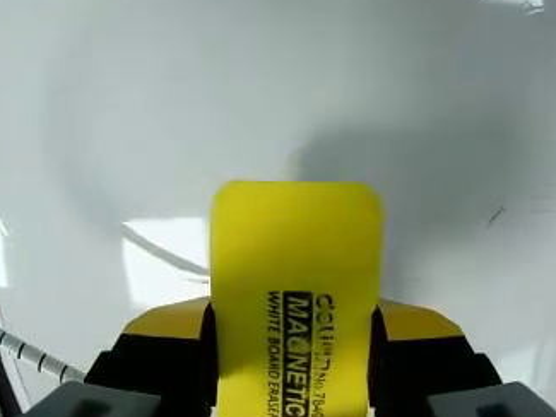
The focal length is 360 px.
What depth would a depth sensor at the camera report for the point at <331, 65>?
16.6 cm.
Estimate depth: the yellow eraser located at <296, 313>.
9.7 cm.
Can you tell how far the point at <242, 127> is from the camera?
17.3 cm.
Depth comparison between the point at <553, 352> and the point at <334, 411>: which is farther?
The point at <553, 352>.
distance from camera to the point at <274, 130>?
17.2 cm.
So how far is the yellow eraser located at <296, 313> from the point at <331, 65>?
12.3 cm.
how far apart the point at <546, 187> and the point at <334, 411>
16.7 cm.
